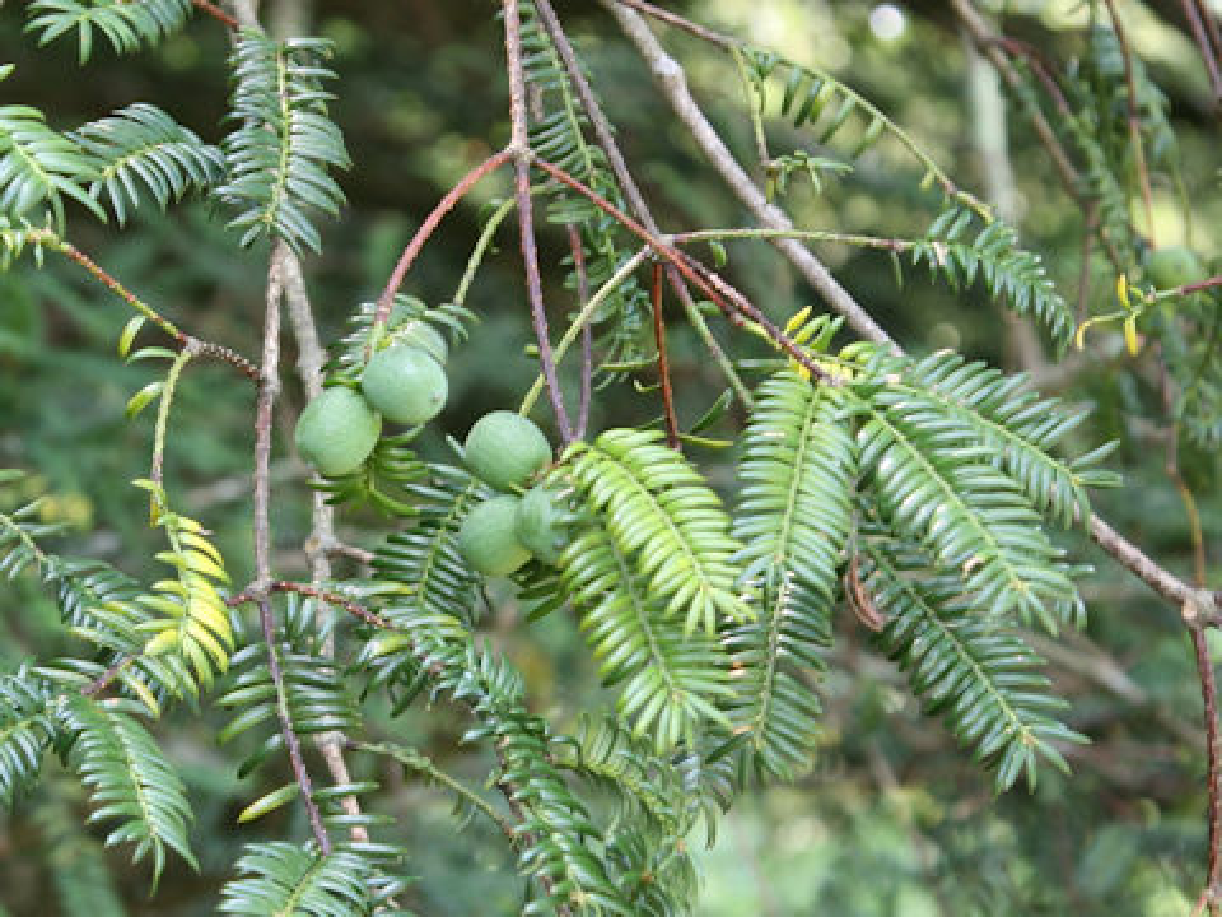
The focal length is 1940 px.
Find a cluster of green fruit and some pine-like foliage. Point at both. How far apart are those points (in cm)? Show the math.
Cluster of green fruit: at (510, 513), depth ≈ 49.4 cm
Pine-like foliage: at (790, 564), depth ≈ 46.6 cm
Offset across the image ≈ 7.0 cm
Depth offset = 49.4 - 46.6 = 2.8 cm
Total distance = √(offset across the image² + depth offset²) = √(7.0² + 2.8²) = 7.5 cm
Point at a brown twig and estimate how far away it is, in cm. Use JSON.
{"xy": [268, 533], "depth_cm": 54.5}
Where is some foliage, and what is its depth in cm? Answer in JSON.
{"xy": [281, 141], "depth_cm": 58.9}
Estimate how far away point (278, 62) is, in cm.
61.3
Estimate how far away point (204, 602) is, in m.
0.508
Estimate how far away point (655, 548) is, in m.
0.464
